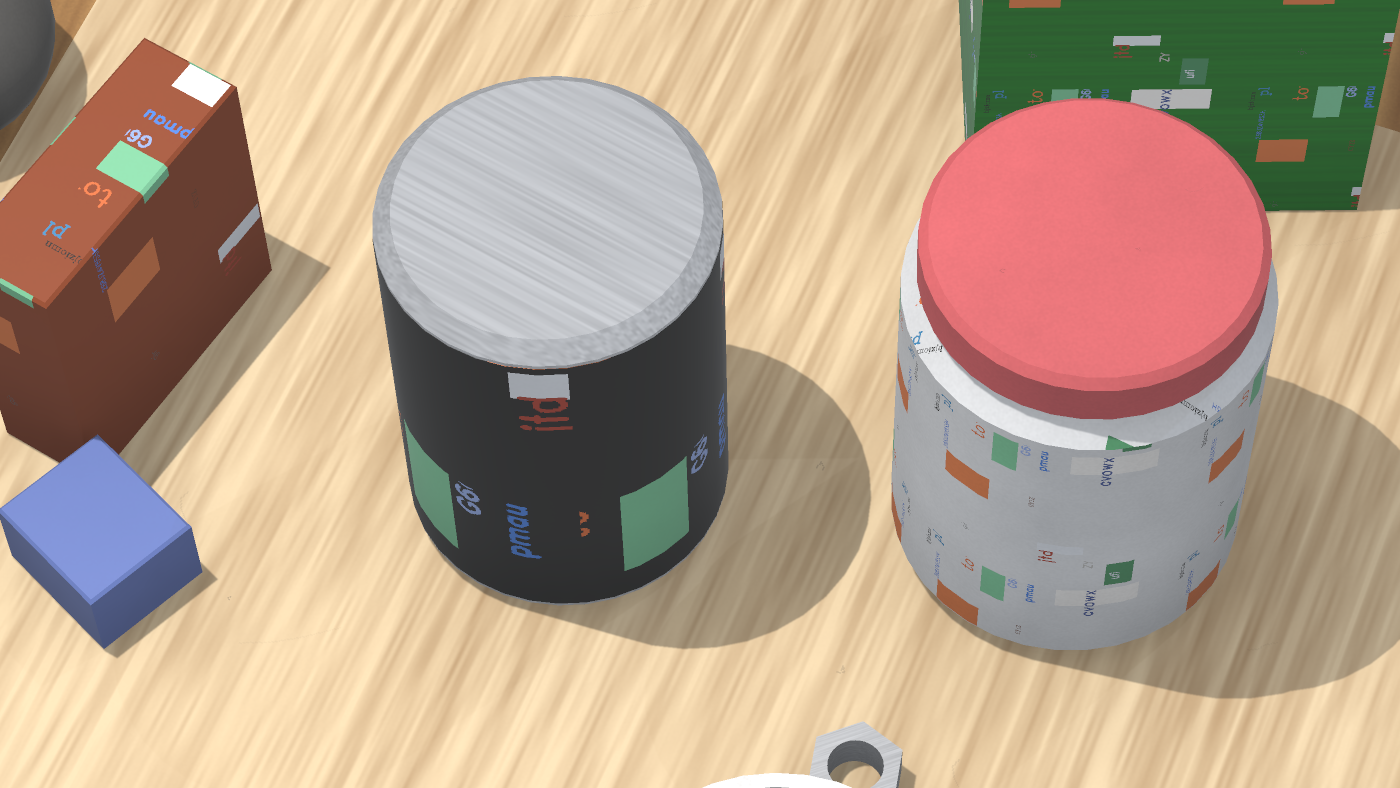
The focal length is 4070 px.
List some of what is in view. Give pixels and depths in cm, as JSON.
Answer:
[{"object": "block", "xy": [100, 541], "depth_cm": 91.5}, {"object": "box", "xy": [125, 253], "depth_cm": 90.5}]

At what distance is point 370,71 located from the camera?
3.314 feet

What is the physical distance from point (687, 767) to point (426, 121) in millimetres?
157

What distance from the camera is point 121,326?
0.921 meters

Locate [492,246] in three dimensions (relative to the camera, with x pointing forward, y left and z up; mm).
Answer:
(849, 43, 31)

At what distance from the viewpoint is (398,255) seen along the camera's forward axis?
0.849 meters

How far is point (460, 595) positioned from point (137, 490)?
0.077 meters

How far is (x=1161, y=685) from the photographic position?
916 mm

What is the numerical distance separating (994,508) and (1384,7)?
0.150 meters

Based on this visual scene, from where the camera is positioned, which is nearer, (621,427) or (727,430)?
(621,427)

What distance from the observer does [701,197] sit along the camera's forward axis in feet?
2.805

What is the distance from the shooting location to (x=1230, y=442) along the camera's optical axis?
2.835ft

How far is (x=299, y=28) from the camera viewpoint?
1.017 m

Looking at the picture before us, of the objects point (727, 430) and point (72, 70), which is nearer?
point (727, 430)

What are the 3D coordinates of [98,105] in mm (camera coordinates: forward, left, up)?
(912, 135, 65)

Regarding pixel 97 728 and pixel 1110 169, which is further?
pixel 97 728

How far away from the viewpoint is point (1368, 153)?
0.962 meters

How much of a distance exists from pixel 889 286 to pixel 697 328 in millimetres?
125
